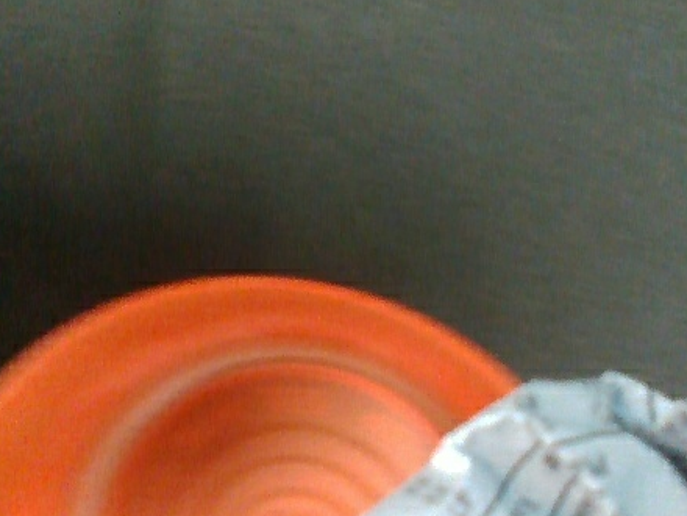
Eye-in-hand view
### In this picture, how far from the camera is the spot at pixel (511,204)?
In this image, the depth of the spot at pixel (511,204) is roughly 19.9 cm.

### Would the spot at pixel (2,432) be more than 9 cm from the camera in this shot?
yes

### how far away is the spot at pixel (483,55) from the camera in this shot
The range from the camera to the spot at pixel (483,55) is 19.9 cm.

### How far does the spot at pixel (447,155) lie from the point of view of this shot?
Seen from the camera, the spot at pixel (447,155) lies at a depth of 20.0 cm.

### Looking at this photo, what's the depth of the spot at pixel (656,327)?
Seen from the camera, the spot at pixel (656,327) lies at a depth of 19.8 cm.

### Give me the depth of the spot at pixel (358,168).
The range from the camera to the spot at pixel (358,168) is 20.1 cm.

